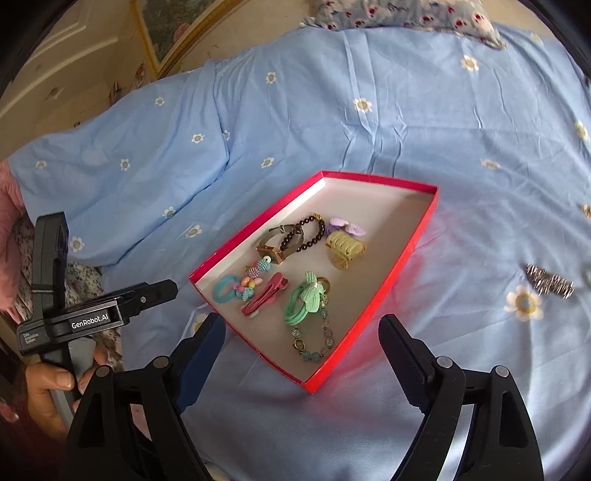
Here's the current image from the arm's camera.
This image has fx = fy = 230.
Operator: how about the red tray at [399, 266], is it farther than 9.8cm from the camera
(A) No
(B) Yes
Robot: B
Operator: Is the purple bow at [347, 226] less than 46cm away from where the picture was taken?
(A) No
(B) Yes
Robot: B
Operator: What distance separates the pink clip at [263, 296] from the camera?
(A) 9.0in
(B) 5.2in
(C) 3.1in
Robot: A
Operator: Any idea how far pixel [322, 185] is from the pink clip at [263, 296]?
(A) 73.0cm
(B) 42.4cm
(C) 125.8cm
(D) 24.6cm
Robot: D
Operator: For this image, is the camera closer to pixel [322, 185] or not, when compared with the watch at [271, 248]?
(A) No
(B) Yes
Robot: A
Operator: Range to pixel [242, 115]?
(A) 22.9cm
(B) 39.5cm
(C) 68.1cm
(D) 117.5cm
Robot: C
